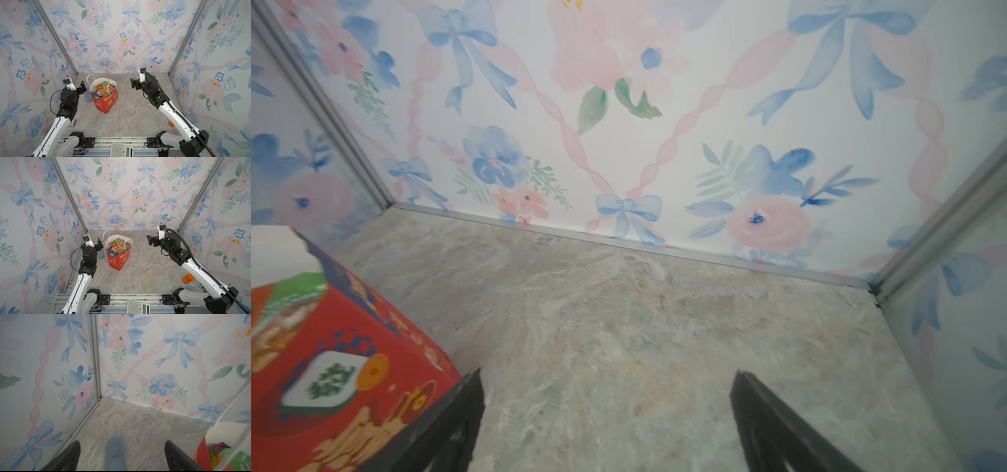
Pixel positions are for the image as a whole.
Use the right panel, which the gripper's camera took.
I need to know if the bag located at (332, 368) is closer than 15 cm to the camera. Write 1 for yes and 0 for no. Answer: 0
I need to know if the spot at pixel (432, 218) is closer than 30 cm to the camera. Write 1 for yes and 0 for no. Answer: 0
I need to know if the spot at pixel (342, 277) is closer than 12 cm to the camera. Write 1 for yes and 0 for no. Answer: 0
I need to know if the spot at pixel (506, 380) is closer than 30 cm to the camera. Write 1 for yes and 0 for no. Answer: 0
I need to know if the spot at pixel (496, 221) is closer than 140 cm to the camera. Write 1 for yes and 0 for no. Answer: 1
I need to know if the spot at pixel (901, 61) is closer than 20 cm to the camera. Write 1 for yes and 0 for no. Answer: 0
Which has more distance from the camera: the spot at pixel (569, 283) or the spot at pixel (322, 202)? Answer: spot at pixel (322, 202)
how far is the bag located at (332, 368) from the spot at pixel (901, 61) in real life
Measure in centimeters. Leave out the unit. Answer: 65.3
